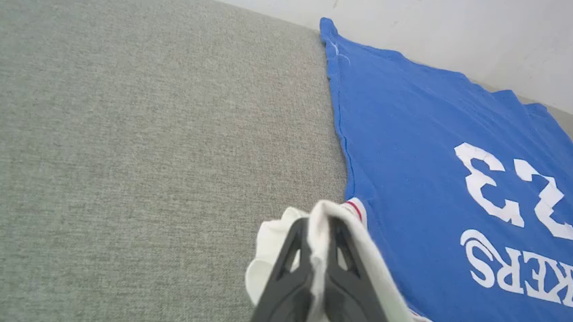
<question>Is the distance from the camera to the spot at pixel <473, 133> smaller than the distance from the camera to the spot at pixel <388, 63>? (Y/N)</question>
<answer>Y</answer>
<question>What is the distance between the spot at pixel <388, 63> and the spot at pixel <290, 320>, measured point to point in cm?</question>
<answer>37.0 centimetres</answer>
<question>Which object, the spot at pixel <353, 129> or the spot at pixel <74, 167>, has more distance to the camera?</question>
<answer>The spot at pixel <353, 129></answer>
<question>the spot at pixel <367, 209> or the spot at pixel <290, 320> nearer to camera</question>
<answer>The spot at pixel <290, 320></answer>
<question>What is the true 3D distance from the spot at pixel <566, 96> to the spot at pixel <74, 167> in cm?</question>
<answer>89.3 centimetres</answer>
